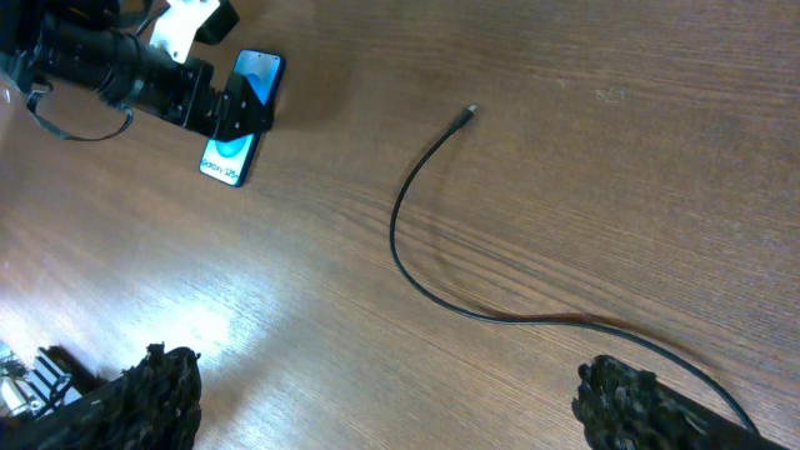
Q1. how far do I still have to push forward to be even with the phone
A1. approx. 39.0 centimetres

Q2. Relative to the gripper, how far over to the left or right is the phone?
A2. 20.2 centimetres left

